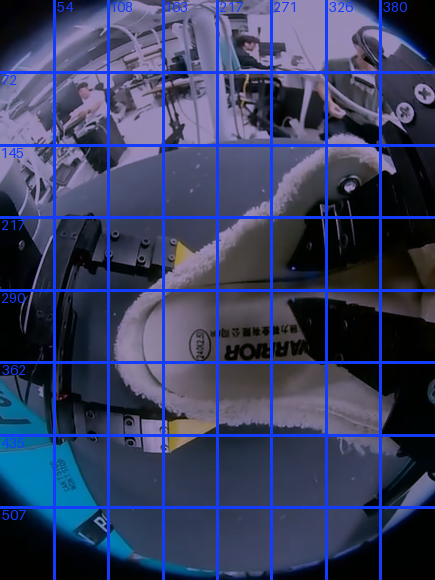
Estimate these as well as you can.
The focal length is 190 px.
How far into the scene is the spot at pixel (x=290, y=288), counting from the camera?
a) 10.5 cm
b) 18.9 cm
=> a
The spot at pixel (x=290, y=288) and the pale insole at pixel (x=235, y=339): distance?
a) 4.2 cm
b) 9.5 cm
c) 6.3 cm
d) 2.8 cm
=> a
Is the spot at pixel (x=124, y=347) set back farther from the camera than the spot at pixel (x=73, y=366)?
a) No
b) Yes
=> a
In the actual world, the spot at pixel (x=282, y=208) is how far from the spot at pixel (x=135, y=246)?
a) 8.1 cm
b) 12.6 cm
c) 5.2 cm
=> a
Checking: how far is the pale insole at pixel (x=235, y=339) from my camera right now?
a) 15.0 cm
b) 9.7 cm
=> b
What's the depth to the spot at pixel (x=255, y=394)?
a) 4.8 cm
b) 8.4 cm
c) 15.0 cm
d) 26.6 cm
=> b
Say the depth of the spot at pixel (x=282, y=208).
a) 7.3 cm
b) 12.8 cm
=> a
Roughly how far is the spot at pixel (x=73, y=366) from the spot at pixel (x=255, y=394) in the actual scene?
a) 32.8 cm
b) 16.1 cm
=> b
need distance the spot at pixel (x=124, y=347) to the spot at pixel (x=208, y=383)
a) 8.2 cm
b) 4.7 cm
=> b
